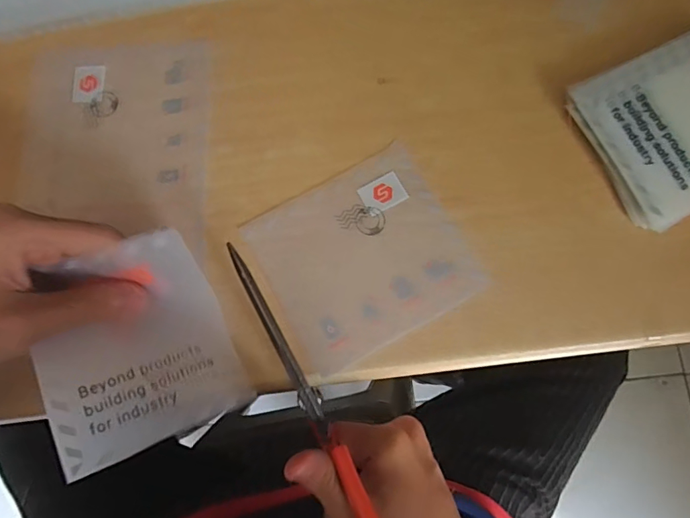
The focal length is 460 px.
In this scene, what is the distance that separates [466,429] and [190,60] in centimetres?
41.8

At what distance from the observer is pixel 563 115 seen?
0.293m

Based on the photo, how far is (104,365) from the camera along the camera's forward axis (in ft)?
0.802

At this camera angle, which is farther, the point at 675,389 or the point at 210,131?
the point at 675,389

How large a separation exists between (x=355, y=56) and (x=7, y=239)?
0.230 metres

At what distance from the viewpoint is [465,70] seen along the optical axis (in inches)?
12.23

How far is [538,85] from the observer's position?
302mm

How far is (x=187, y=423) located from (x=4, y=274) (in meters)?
0.114

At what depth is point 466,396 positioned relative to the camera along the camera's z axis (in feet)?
1.632

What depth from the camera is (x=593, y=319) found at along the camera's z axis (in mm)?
278

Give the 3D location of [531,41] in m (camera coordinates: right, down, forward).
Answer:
(0.130, -0.151, 0.313)

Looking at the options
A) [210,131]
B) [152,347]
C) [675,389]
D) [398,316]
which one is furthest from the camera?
[675,389]

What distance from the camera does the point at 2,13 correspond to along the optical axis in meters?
0.340

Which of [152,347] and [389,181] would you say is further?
[389,181]

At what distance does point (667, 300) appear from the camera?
0.908 ft

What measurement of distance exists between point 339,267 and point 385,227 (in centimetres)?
3.9

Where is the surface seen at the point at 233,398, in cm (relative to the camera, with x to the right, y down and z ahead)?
(-6.3, 7.9, 26.2)

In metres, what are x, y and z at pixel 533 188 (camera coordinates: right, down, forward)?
(0.121, -0.045, 0.289)

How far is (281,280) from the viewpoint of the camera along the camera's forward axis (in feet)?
0.947

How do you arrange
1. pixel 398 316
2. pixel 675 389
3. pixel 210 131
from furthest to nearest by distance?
pixel 675 389
pixel 210 131
pixel 398 316

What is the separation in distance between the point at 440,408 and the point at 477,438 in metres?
0.060

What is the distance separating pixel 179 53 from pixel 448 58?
187 millimetres

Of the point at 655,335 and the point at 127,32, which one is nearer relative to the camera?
the point at 655,335
